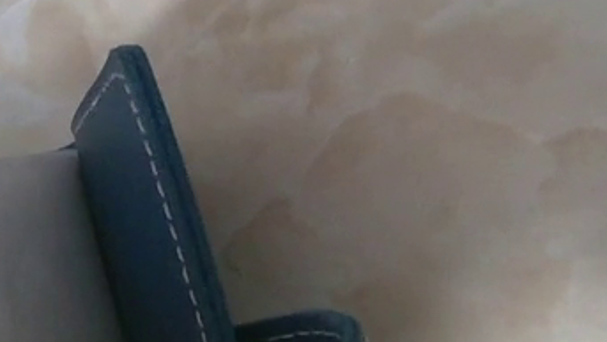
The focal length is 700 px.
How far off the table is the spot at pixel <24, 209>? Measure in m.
Roughly 0.035 metres
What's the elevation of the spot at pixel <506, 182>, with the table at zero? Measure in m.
Roughly 0.000 metres
